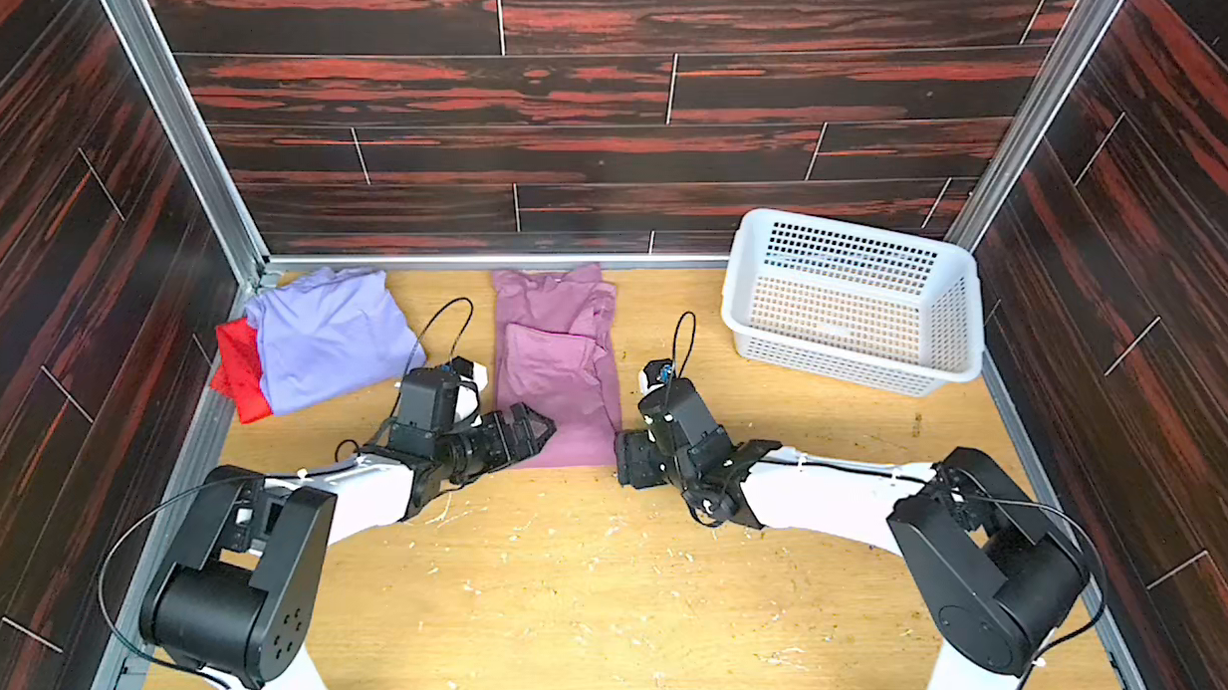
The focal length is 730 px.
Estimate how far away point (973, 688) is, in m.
0.56
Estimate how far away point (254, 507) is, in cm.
53.5
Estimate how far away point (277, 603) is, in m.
0.47
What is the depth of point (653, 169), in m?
1.12
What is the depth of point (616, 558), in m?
0.91
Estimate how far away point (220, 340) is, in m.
1.07
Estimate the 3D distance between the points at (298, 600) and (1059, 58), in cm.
107.9
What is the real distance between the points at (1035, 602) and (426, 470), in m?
0.51
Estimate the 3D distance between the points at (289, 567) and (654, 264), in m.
0.89
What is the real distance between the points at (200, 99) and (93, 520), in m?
0.57
